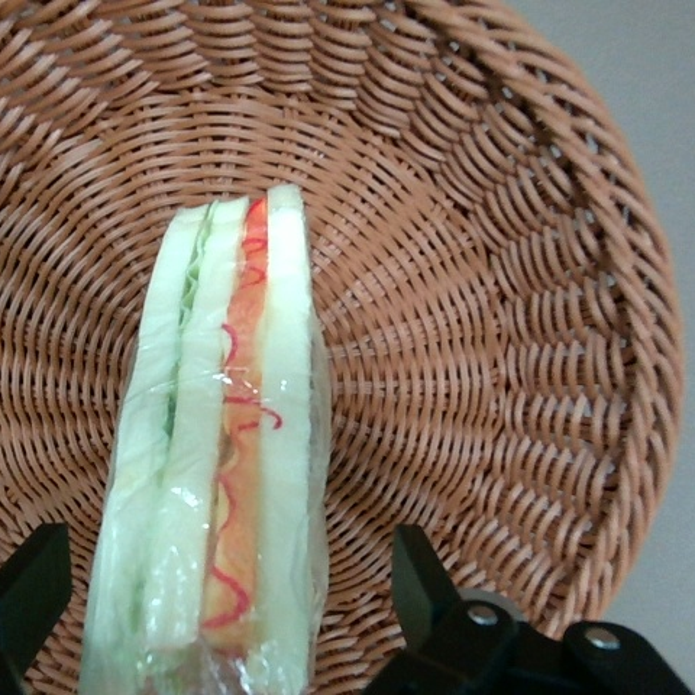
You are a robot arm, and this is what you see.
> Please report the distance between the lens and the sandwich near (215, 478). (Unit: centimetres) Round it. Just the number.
13
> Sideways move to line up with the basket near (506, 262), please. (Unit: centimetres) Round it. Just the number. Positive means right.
+10
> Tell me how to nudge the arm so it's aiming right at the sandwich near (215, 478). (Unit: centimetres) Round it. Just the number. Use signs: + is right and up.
[+0, +3]
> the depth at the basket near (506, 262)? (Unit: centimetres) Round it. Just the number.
20
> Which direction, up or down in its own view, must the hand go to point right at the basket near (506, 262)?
up
